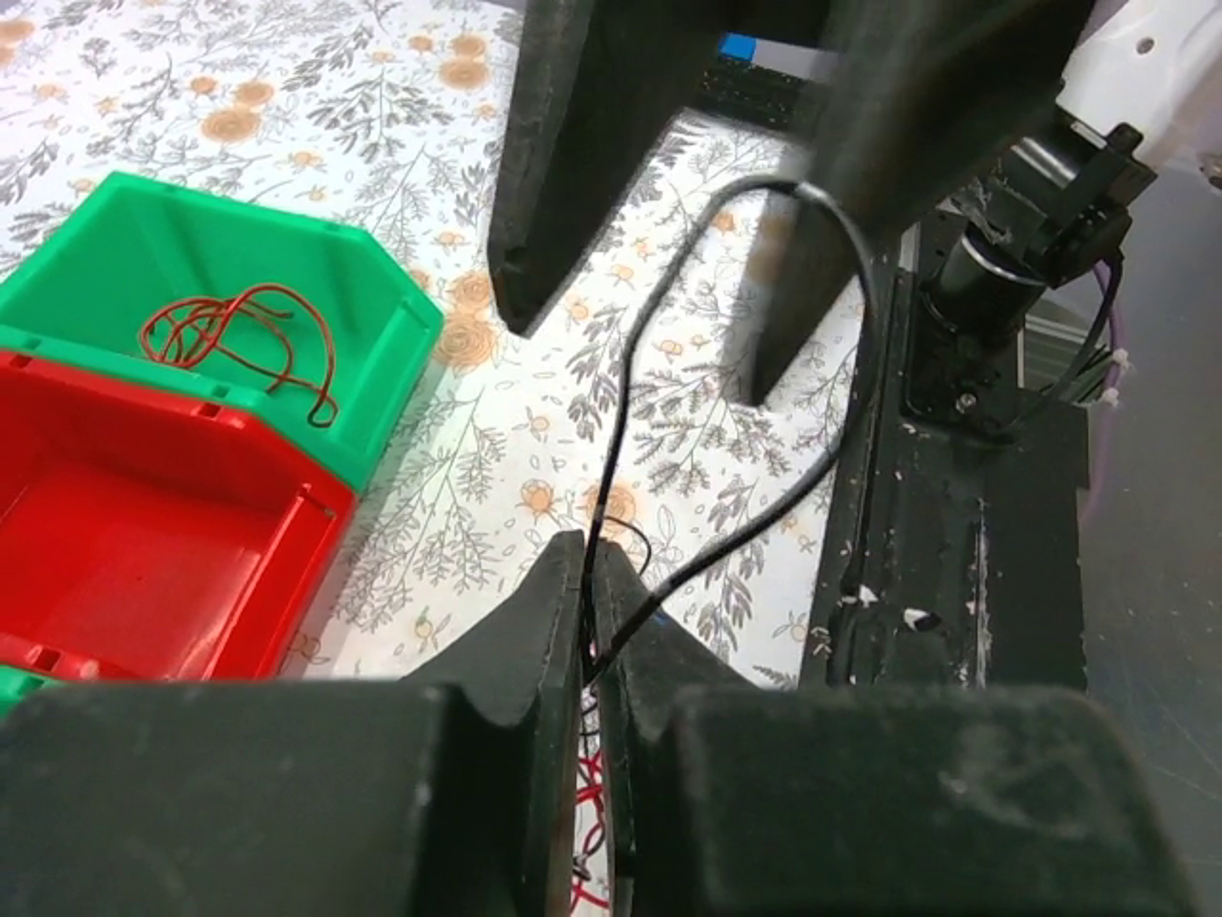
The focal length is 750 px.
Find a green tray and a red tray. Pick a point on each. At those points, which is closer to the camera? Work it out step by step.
Green tray: pixel (146, 243), depth ≈ 40.8 cm
Red tray: pixel (172, 535), depth ≈ 36.7 cm
Compare the depths: 36.7 < 40.8
Answer: red tray
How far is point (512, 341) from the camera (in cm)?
45.5
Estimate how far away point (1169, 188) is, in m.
0.609
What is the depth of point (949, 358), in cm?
47.3
